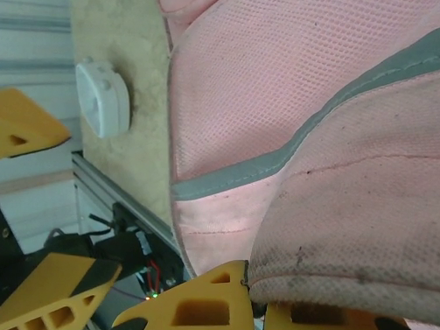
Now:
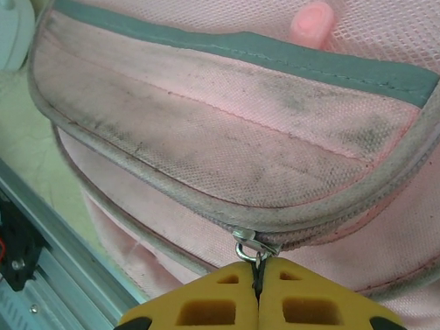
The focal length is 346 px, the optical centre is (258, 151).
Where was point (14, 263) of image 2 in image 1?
[167, 281]
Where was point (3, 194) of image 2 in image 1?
[146, 228]
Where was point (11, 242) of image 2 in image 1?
[162, 265]
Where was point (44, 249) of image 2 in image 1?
[185, 267]
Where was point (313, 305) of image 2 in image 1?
on the gripper
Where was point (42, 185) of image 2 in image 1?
[169, 217]
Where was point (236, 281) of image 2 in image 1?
on the gripper
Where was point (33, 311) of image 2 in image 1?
hidden
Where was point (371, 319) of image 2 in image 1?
on the gripper
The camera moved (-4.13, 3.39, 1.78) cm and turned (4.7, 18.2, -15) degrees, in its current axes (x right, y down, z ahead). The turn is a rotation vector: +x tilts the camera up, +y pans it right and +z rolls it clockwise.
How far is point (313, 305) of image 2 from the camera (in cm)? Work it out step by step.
Match in image 1: it moves with the camera, so can't triangulate
Depth by eye ~ 7.2 cm
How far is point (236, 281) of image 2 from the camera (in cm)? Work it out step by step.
Match in image 1: it moves with the camera, so can't triangulate
Depth by eye ~ 8.0 cm
